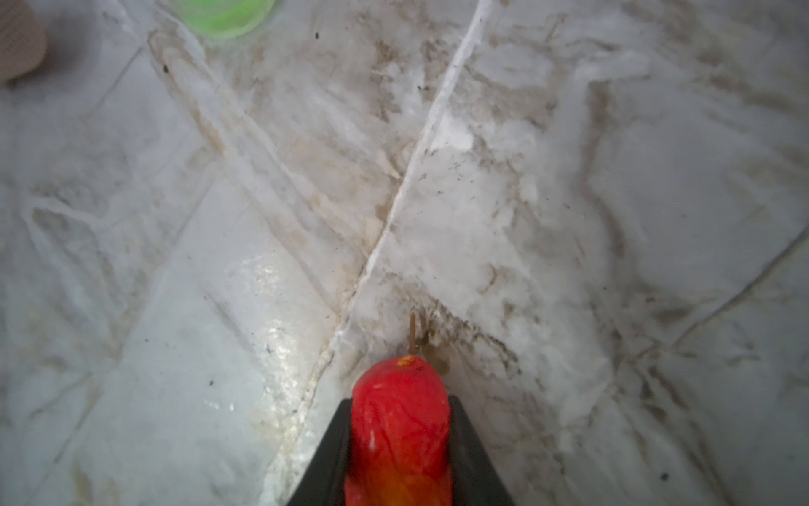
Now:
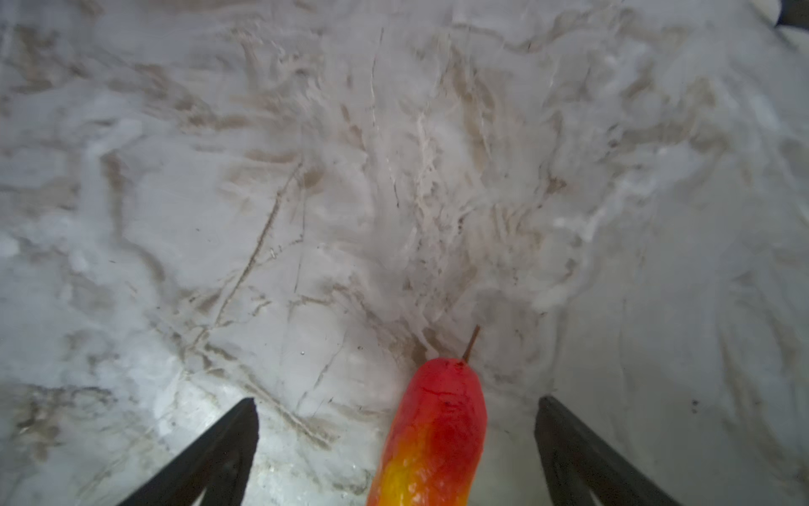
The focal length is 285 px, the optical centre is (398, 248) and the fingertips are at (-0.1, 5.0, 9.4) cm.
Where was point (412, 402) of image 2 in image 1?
out of view
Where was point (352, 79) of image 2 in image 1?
out of view
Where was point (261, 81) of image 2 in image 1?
out of view
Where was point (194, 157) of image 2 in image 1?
[703, 124]
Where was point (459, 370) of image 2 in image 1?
out of view
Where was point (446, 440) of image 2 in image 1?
out of view
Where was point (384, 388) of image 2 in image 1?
out of view
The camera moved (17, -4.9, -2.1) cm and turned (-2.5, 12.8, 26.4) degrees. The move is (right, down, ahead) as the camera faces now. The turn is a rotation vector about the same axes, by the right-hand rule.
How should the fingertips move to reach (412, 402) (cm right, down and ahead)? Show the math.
Same point in image 1: out of view, so can't triangulate
Depth ≈ 11.8 cm
Right of the camera ≈ 0.6 cm
Down from the camera ≈ 5.9 cm
From the fingertips = (right, down, depth) − fingertips = (0.6, 5.9, 11.8) − (-0.1, 5.0, 9.4) = (0.7, 0.9, 2.4) cm
Would closing now pinch that exact spot? no
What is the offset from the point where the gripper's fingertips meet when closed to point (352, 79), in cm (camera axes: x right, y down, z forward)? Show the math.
Same point in image 1: out of view, so can't triangulate
Depth ≈ 16.3 cm
Right of the camera ≈ -2.7 cm
Down from the camera ≈ -9.1 cm
From the fingertips = (right, down, depth) − fingertips = (-2.7, -9.1, 16.3) − (-0.1, 5.0, 9.4) = (-2.6, -14.1, 6.9) cm
Would closing now pinch that exact spot? no
